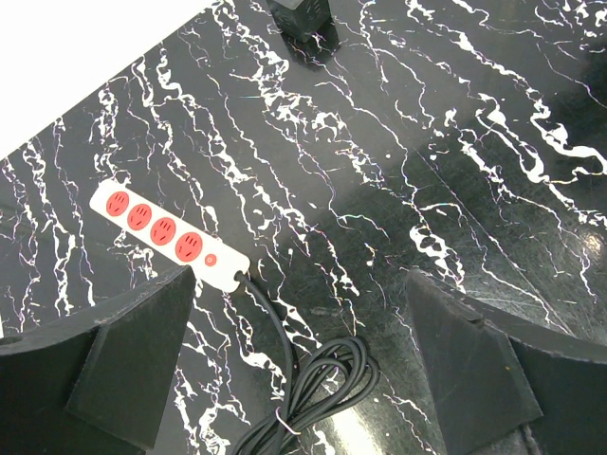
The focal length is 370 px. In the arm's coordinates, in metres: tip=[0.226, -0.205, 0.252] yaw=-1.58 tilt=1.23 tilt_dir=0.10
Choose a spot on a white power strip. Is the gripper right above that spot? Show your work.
White power strip: pixel (215, 263)
Going straight down, the gripper lands at: (371, 330)
Error right in the picture ≈ -0.164 m
Error up in the picture ≈ 0.072 m
Picture right, in the arm's axes = (cos(yaw), sin(yaw)) = (cos(-1.58), sin(-1.58)) = (-0.009, -1.000)
Picture up, in the arm's axes = (-sin(yaw), cos(yaw)) = (1.000, -0.009)
Move = error right × picture right + error up × picture up = -0.164 × (-0.009, -1.000) + 0.072 × (1.000, -0.009) = (0.073, 0.163) m
New position = tip + move = (0.226, -0.205) + (0.073, 0.163) = (0.299, -0.042) m
Length of the move = √(0.073² + 0.163²) = 0.179 m
Lined up (within 0.02 m)? 0.179 ≥ 0.02, so no
